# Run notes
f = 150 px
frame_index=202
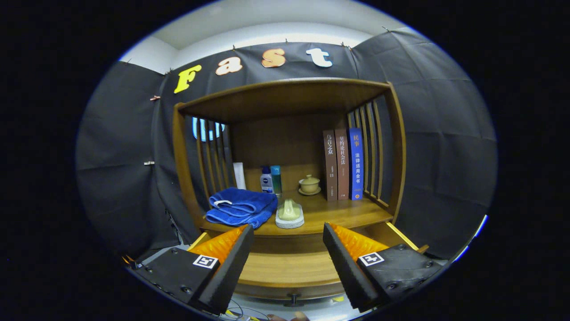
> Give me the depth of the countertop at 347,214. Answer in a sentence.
I'd say 36.1 centimeters.
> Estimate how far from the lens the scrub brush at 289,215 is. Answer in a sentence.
The camera is 34.1 centimeters from the scrub brush at 289,215.
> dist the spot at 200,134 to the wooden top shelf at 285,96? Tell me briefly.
Approximately 29.0 centimeters.
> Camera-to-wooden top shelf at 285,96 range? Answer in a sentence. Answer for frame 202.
That's 32.8 centimeters.
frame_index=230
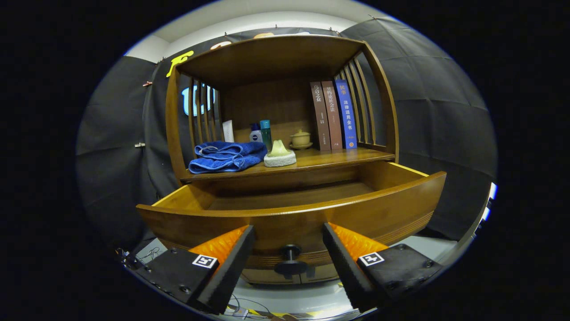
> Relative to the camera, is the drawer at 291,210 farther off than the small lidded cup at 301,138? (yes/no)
no
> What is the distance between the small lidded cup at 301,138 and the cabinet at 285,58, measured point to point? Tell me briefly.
Roughly 33.5 centimeters in a straight line.
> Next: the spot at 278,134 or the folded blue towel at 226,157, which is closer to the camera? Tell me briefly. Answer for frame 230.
Looks like the folded blue towel at 226,157.
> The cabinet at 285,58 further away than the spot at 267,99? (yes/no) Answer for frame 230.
no
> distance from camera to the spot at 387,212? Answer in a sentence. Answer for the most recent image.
I'd estimate 13.9 centimeters.
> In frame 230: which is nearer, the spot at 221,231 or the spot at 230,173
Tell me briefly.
The spot at 221,231, I think.
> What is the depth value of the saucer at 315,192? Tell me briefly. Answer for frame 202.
53.9 centimeters from the camera.
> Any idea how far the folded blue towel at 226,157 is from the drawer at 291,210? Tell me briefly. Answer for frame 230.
Best guess: 25.4 centimeters.
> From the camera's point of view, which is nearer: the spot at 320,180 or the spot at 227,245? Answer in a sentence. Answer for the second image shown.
It's the spot at 227,245.
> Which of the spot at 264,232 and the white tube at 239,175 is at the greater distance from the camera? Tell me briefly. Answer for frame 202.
The white tube at 239,175.
